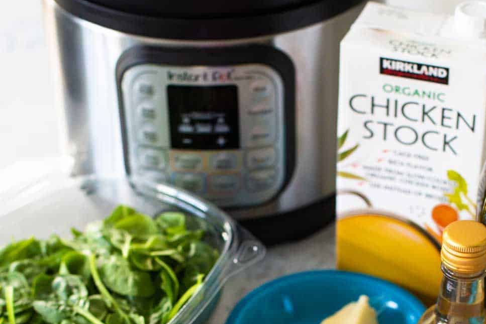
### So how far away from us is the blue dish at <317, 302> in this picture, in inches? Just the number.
39.8

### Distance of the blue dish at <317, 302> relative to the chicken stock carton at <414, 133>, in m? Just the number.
0.156

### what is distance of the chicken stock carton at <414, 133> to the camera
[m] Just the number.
0.909

